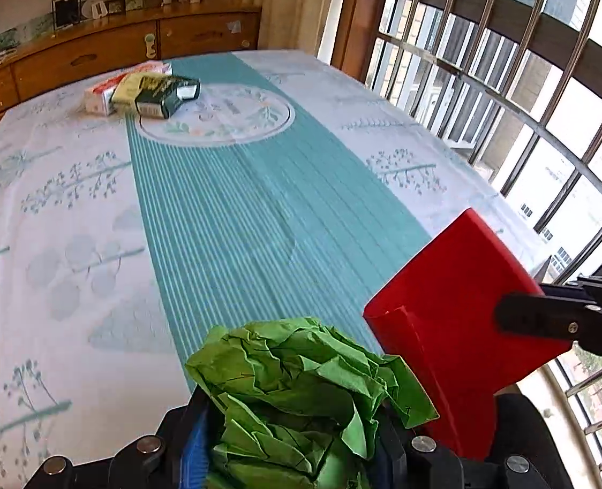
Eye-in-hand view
> Does the photo show a crumpled green paper ball? True or false?
True
